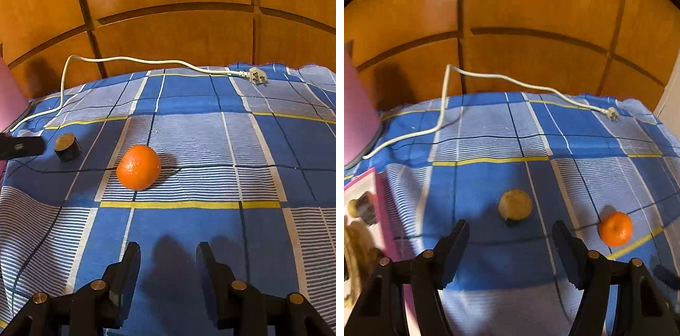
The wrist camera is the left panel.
The orange at pixel column 139, row 167 is approximately 3.6 centimeters in width.
Measured point to point, the orange at pixel column 139, row 167 and the plug at pixel column 257, row 76 are 31.0 centimeters apart.
Of the two, the orange at pixel column 139, row 167 and the plug at pixel column 257, row 76, the one nearest the camera is the orange.
